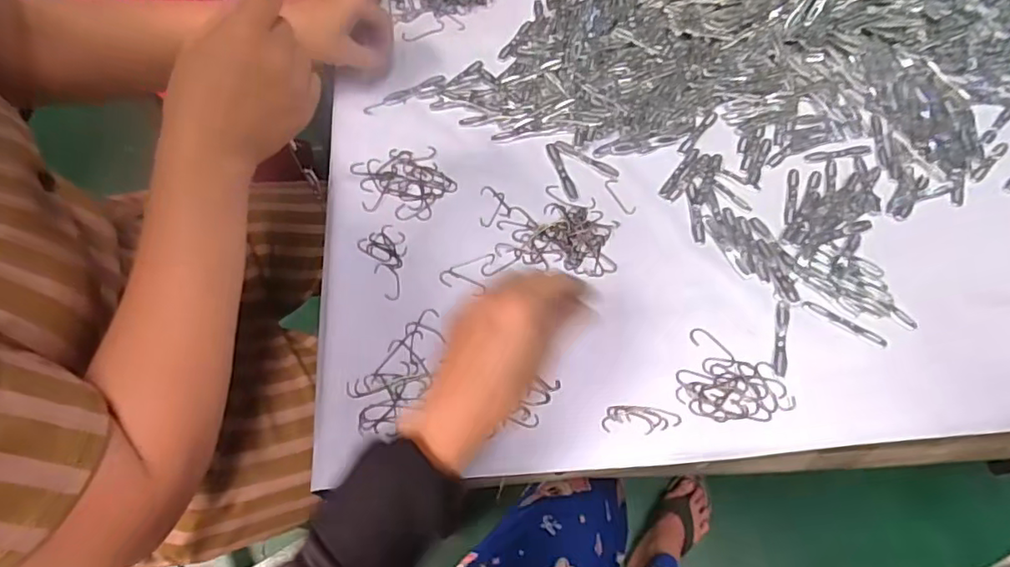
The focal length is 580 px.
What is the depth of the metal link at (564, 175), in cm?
55.1
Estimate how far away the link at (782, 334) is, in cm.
47.6
